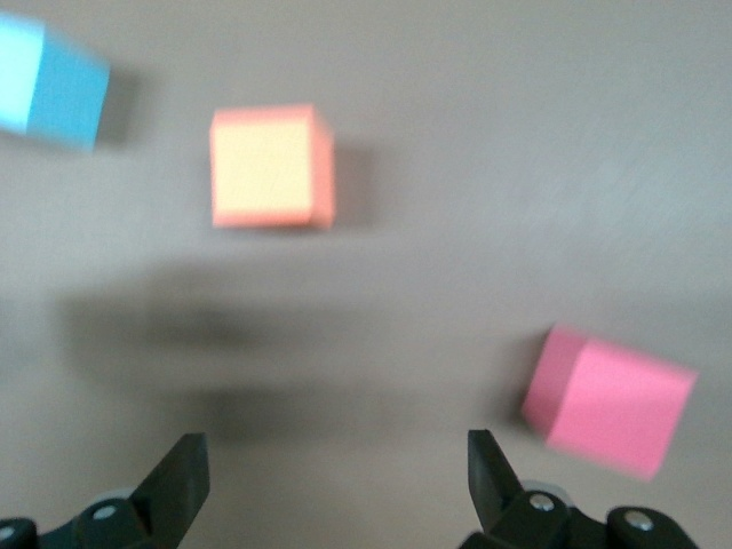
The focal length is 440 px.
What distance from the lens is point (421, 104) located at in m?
0.299

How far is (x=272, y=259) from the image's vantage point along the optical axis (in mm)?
315

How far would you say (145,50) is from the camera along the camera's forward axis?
31.7cm

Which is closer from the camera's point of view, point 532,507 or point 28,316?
point 532,507

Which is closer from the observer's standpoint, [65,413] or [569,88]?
[569,88]

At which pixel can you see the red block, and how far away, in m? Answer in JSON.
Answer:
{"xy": [605, 400], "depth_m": 0.240}

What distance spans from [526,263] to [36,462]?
399 mm

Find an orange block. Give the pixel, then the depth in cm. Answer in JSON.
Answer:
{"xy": [269, 166], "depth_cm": 24.8}

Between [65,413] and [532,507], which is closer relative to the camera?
[532,507]

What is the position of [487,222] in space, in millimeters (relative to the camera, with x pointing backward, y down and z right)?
(-298, -36, 80)

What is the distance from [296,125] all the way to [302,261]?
0.327ft

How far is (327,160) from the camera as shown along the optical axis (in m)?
0.292

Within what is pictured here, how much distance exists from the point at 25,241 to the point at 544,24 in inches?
15.99

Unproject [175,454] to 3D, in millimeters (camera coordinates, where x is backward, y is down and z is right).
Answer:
(-130, 53, -57)

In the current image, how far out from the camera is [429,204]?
0.302 m

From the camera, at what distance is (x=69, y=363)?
0.336 metres

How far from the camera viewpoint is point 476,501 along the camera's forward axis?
138 millimetres

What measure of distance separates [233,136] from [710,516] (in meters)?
0.387

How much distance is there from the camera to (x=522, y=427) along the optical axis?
11.87 inches
